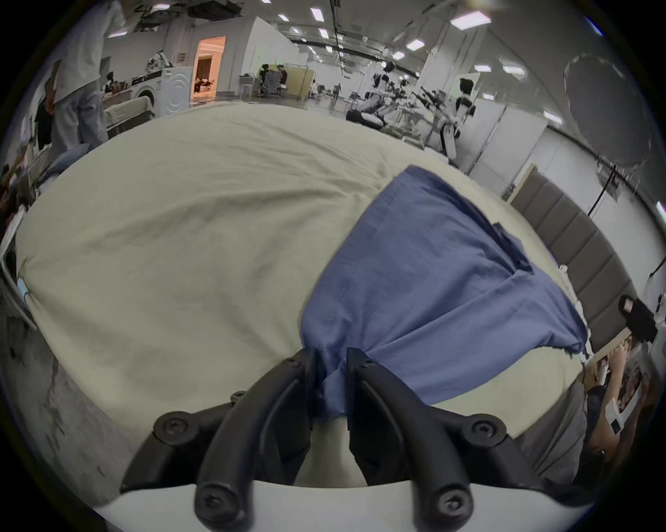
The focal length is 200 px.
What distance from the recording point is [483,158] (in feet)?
7.744

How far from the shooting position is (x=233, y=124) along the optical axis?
0.340m

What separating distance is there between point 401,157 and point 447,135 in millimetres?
2409

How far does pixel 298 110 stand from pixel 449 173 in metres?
0.640

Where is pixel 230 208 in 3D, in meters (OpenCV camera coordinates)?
(-0.095, -0.054, 0.162)

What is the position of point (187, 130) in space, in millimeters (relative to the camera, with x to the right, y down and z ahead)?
(-331, -312, 293)

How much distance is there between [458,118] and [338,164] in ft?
8.466

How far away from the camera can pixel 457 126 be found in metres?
1.749

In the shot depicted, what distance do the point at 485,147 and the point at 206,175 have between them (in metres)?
3.960

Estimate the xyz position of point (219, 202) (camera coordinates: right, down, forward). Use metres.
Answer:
(-0.108, -0.061, 0.160)

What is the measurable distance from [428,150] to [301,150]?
97.98 inches

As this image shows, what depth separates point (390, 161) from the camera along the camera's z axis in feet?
1.295

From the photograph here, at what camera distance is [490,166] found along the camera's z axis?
2.223 metres

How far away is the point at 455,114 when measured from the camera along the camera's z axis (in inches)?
62.54

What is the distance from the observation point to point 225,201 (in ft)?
0.534

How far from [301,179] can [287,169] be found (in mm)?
30

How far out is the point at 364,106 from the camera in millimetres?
2865

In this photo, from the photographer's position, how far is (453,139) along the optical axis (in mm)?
1938
